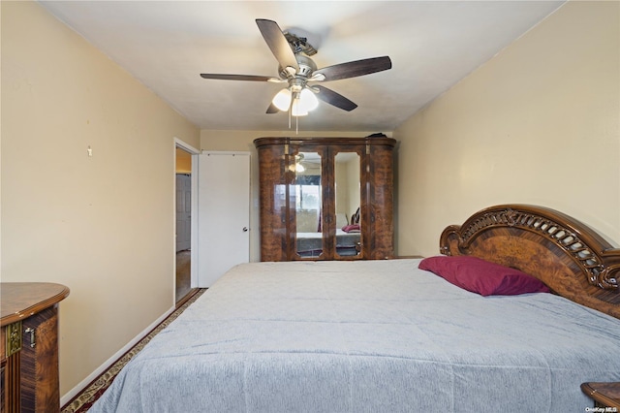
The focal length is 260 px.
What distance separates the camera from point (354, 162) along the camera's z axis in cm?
354

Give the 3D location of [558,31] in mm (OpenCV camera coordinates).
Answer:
(1424, -1002, 1515)

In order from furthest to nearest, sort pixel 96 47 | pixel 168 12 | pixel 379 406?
pixel 96 47 → pixel 168 12 → pixel 379 406

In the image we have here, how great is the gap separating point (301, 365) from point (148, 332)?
2446mm

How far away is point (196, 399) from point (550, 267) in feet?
6.17

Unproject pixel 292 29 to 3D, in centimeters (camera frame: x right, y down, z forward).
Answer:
(-11, -111, 165)

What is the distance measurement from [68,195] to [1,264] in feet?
1.69

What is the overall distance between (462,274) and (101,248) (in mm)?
2543

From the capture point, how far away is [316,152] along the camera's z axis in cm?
350

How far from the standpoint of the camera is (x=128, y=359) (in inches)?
86.4

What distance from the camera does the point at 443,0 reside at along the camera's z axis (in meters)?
1.45

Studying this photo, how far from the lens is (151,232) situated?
267 centimetres

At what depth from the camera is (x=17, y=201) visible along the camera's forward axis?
1357 mm

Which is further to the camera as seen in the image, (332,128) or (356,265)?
(332,128)

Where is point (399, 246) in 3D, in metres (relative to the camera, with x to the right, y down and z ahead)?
(1.29, 0.58, 3.81)

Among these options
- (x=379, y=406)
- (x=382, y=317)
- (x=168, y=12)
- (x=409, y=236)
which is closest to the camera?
(x=379, y=406)

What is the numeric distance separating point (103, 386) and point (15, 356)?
1225mm

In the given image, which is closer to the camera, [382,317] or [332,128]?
[382,317]

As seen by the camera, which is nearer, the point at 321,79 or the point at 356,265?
the point at 321,79

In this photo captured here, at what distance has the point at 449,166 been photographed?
258cm

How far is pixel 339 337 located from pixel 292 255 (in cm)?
247

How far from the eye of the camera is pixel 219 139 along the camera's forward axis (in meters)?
3.99

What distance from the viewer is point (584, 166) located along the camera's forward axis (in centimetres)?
138
